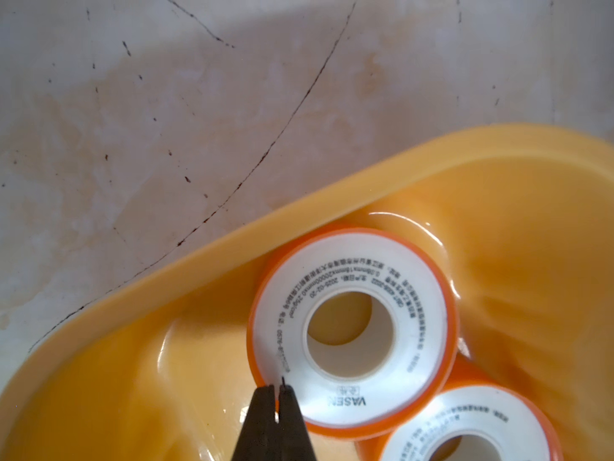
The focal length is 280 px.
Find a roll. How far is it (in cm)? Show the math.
Location: (364, 383)
Endpoints: (274, 261), (431, 397)
Apparent size = √((431 - 274)² + (397 - 261)²) = 208 px
Physical size ≈ 7.0 cm
Depth = focal length × physical size / apparent size = 280 × 7.0 / 208 = 9.4 cm
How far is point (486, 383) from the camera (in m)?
0.100
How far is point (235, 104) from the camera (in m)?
0.106
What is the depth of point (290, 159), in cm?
11.0
